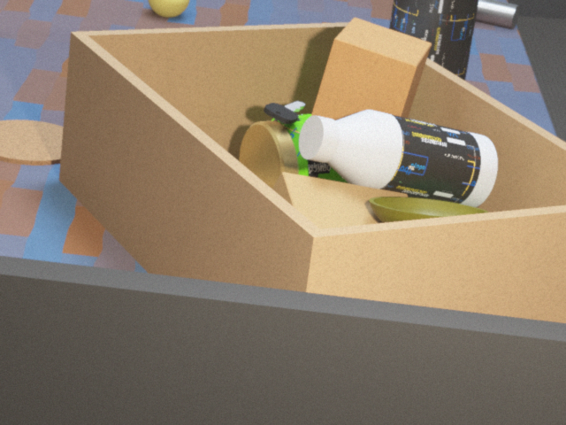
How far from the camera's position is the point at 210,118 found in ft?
4.58

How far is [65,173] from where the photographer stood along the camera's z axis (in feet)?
4.43

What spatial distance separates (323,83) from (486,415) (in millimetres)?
476

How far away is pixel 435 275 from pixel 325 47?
392 millimetres

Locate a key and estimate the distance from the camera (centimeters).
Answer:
(284, 112), 131.1 centimeters

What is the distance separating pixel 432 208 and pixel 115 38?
0.29 m

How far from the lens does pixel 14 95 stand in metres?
1.53

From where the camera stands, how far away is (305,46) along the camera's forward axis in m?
1.41

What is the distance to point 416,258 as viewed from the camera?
1060 millimetres

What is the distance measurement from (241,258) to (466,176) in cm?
20.6

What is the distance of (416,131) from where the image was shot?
1.21 m

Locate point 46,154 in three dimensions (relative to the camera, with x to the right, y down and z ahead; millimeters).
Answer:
(-188, -46, 1399)

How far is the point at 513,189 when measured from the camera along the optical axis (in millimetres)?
1266

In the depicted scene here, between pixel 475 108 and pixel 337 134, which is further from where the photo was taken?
pixel 475 108

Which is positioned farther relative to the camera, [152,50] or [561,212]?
[152,50]

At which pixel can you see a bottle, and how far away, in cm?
[403,156], 119.7 cm

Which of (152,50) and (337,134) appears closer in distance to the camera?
(337,134)

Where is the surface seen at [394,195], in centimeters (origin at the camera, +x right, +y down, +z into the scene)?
(7.7, -1.2, 121.3)

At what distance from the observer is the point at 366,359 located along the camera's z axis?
2.704 ft
